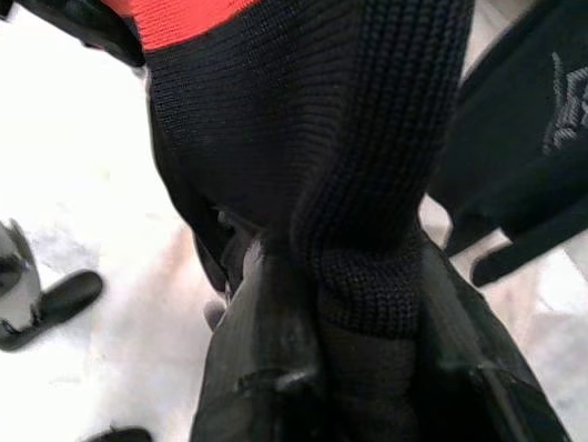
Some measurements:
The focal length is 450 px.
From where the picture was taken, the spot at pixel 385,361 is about 0.061 m away.
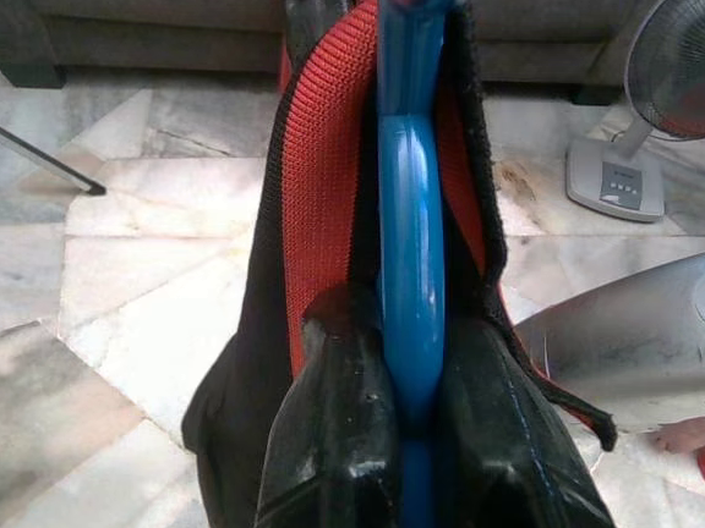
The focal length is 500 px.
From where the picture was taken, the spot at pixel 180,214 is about 1.092 m away.
